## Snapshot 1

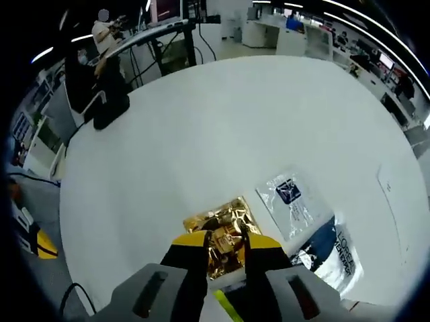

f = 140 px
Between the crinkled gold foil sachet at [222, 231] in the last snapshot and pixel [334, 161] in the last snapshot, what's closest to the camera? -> The crinkled gold foil sachet at [222, 231] in the last snapshot.
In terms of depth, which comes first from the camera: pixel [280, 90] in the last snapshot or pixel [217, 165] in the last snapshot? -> Pixel [217, 165] in the last snapshot.
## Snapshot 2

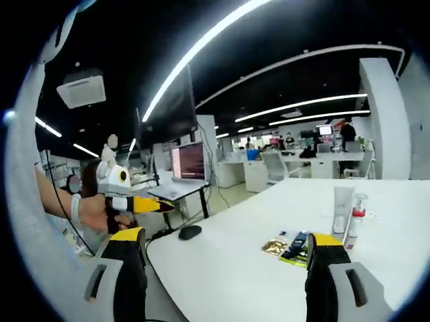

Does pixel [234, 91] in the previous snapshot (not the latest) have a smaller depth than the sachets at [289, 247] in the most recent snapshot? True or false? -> True.
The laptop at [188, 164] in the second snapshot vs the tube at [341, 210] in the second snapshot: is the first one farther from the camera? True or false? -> True.
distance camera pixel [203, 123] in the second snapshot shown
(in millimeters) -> Approx. 4704 millimetres.
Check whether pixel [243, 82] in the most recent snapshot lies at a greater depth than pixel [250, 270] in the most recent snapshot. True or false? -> True.
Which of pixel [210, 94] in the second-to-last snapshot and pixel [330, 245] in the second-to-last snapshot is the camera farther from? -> Pixel [210, 94] in the second-to-last snapshot.
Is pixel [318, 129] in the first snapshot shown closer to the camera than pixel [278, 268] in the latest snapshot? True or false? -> True.
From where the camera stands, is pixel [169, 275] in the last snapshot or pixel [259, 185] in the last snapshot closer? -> Pixel [169, 275] in the last snapshot.
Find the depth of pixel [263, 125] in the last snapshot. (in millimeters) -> Approx. 5719 millimetres.
